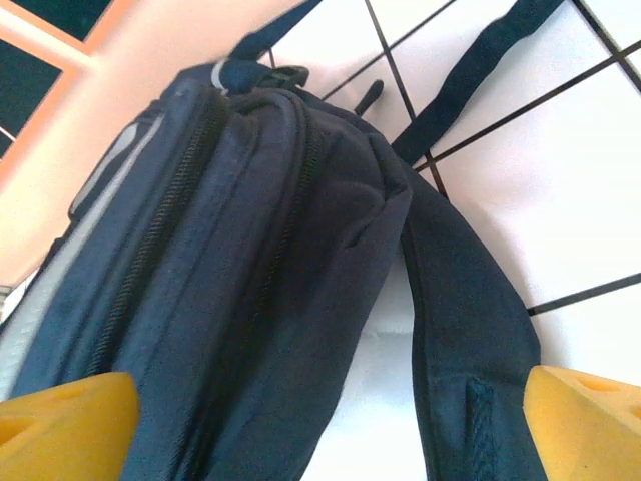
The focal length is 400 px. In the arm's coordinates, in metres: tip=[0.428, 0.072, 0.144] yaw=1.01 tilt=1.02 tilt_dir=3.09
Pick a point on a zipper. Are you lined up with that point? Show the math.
Zipper: at (196, 155)
Going straight down, the gripper lands at: (464, 392)
Gap right in the picture ~ -0.045 m
Gap up in the picture ~ 0.078 m
Picture right, in the arm's axes = (cos(yaw), sin(yaw)) = (cos(1.01), sin(1.01)) = (0.532, 0.847)
Picture up, in the arm's axes = (-sin(yaw), cos(yaw)) = (-0.847, 0.532)
Move = gap right * picture right + gap up * picture up = -0.045 * (0.532, 0.847) + 0.078 * (-0.847, 0.532) = (-0.090, 0.003) m
Goal = tip + move = (0.428, 0.072) + (-0.090, 0.003) = (0.338, 0.075) m
Length of the move = sqrt((-0.090)**2 + 0.003**2) = 0.090 m
Lined up (within 0.02 m)? 0.090 >= 0.02, so no
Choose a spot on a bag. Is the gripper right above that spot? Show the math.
Bag: at (216, 268)
Going straight down, the gripper lands at: (464, 392)
Gap right in the picture ~ -0.042 m
Gap up in the picture ~ 0.039 m
Picture right, in the arm's axes = (cos(yaw), sin(yaw)) = (cos(1.01), sin(1.01)) = (0.532, 0.847)
Picture up, in the arm's axes = (-sin(yaw), cos(yaw)) = (-0.847, 0.532)
Move = gap right * picture right + gap up * picture up = -0.042 * (0.532, 0.847) + 0.039 * (-0.847, 0.532) = (-0.055, -0.015) m
Goal = tip + move = (0.428, 0.072) + (-0.055, -0.015) = (0.373, 0.057) m
Length of the move = sqrt((-0.055)**2 + (-0.015)**2) = 0.057 m
Lined up (within 0.02 m)? 0.057 >= 0.02, so no
